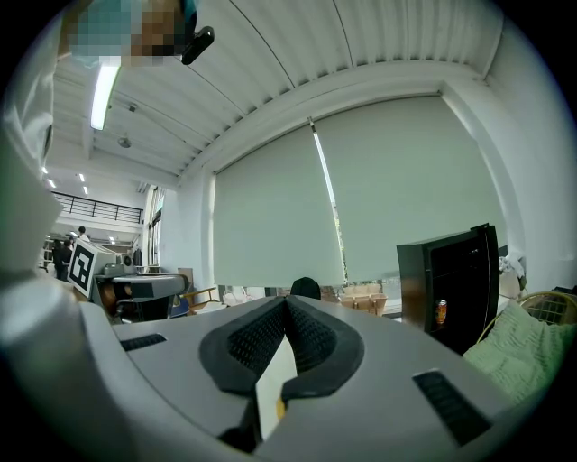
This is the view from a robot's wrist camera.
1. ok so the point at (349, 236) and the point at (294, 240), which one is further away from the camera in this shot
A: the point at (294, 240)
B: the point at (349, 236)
A
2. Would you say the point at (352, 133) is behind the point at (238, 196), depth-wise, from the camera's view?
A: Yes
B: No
B
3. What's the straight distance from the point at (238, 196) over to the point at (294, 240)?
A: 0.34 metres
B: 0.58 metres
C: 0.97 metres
C
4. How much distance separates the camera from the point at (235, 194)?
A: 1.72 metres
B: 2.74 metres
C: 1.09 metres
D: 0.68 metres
A
